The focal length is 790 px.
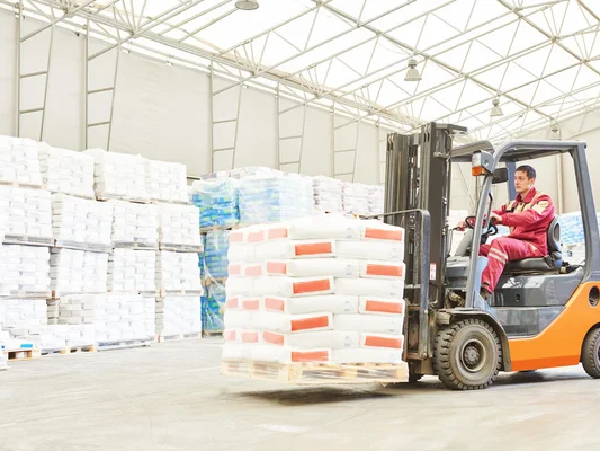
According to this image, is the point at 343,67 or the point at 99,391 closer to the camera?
the point at 99,391

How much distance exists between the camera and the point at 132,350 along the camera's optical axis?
35.5ft

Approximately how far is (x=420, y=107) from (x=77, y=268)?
14.1 meters

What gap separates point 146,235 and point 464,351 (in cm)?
701

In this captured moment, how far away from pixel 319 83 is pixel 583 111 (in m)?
9.98

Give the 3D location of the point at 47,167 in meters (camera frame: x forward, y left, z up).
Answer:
(10.61, 3.38, 0.78)

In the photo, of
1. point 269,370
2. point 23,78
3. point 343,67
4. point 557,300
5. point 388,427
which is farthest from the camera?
point 343,67

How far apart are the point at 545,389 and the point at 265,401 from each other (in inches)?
86.6

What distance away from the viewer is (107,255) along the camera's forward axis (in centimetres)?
1121

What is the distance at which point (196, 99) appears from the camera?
16.8m

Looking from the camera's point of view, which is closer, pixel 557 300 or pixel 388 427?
pixel 388 427

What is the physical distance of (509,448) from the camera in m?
3.69

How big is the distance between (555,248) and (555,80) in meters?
17.4

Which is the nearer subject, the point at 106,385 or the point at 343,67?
the point at 106,385

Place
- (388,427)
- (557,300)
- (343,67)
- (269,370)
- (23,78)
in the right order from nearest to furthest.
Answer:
(388,427) < (269,370) < (557,300) < (23,78) < (343,67)

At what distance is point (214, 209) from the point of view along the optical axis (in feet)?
45.9

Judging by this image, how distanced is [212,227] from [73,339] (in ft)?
14.2

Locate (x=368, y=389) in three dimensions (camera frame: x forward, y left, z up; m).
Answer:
(6.18, -0.54, -1.29)

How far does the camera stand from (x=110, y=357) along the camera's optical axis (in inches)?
377

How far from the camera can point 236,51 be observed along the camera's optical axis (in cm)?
1709

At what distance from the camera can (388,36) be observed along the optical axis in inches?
696

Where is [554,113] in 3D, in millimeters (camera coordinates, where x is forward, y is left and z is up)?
(25191, -8155, 3590)

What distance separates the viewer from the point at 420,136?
6.28 meters
